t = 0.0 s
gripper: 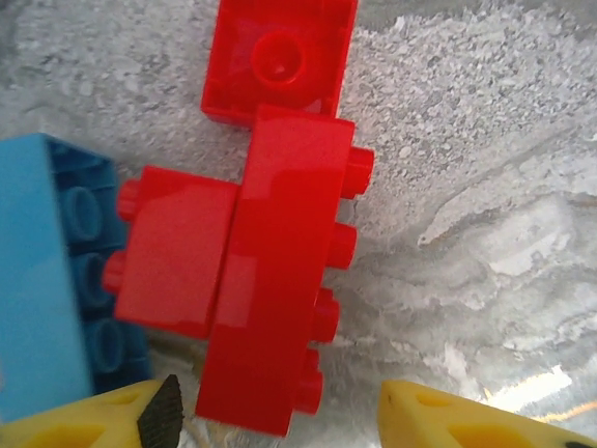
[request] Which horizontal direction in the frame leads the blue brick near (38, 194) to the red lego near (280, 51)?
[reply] Right
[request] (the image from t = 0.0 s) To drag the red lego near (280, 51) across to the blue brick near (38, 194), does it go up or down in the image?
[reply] Down
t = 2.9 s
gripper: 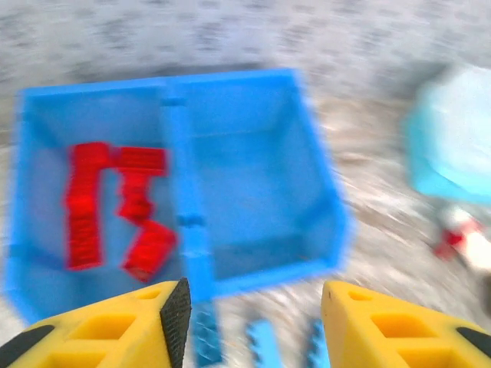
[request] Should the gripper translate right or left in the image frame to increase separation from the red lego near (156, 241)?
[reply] Right
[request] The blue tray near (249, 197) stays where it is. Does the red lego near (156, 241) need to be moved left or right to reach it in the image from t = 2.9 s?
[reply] Right
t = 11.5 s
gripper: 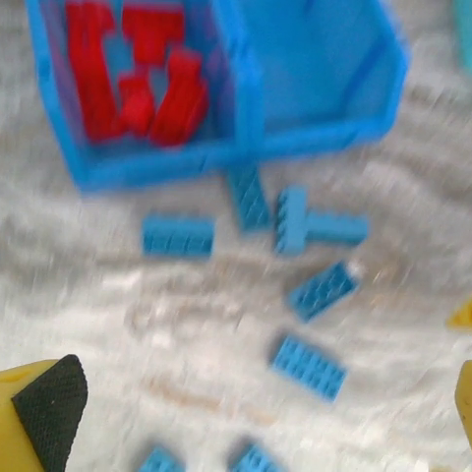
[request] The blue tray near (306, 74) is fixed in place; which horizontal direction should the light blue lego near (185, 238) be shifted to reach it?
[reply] Right
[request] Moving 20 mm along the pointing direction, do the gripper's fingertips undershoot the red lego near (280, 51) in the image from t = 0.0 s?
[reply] Yes
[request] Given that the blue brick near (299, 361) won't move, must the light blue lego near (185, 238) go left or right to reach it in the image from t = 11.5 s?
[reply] Right
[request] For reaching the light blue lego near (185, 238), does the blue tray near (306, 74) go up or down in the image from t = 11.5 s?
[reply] Down
